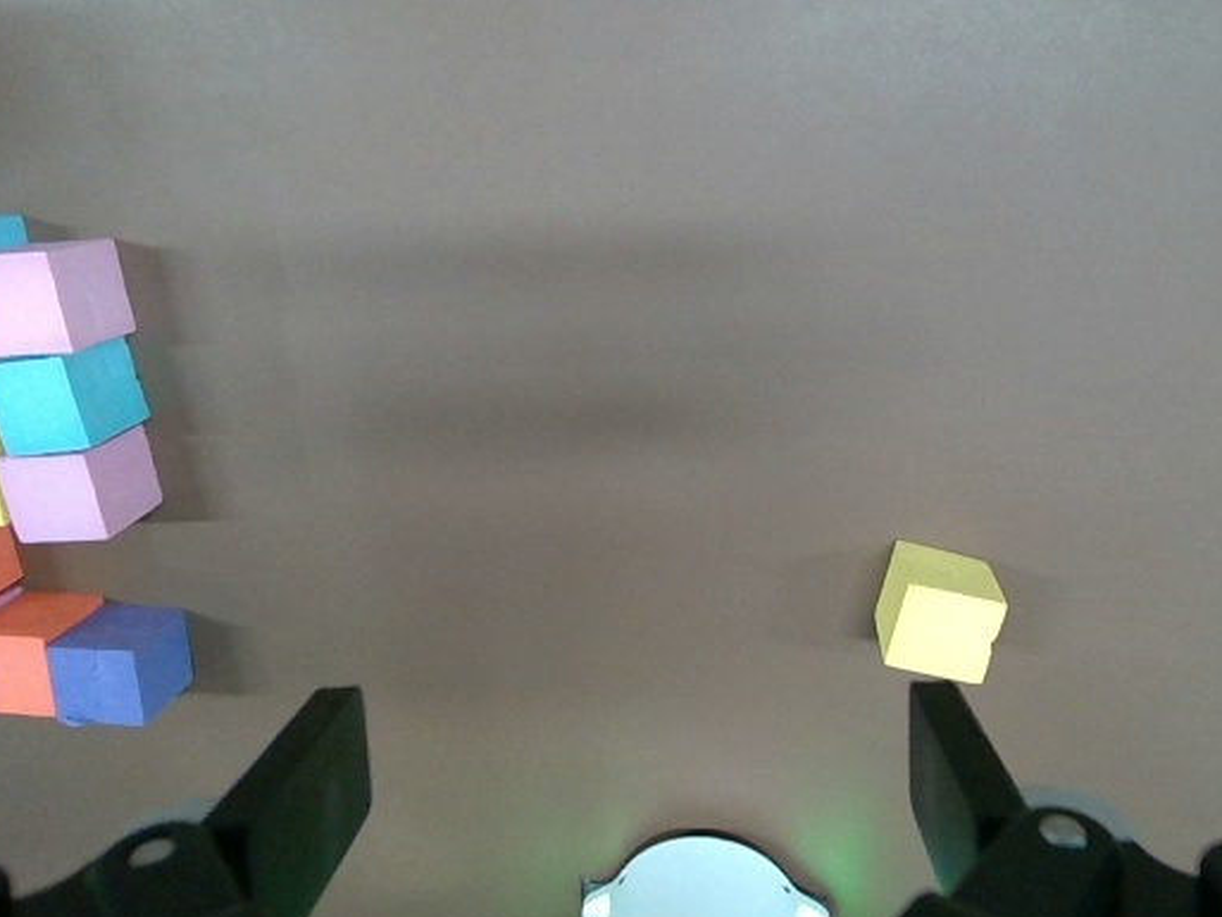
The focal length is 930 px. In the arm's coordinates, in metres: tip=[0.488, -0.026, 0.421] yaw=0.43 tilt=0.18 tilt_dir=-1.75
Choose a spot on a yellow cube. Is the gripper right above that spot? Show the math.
Yellow cube: at (942, 608)
Spot straight below the gripper: (749, 279)
Gap right in the picture: about 0.121 m
Gap up in the picture: about -0.191 m
Picture right, in the arm's axes = (cos(yaw), sin(yaw)) = (cos(0.43), sin(0.43)) = (0.909, 0.417)
Picture up, in the arm's axes = (-sin(yaw), cos(yaw)) = (-0.417, 0.909)
Move = gap right * picture right + gap up * picture up = 0.121 * (0.909, 0.417) + (-0.191) * (-0.417, 0.909) = (0.190, -0.123) m
Target = tip + move = (0.488, -0.026) + (0.190, -0.123) = (0.678, -0.149) m
Length of the move = sqrt(0.190^2 + (-0.123)^2) = 0.226 m
Lined up (within 0.02 m)? 0.226 >= 0.02, so no
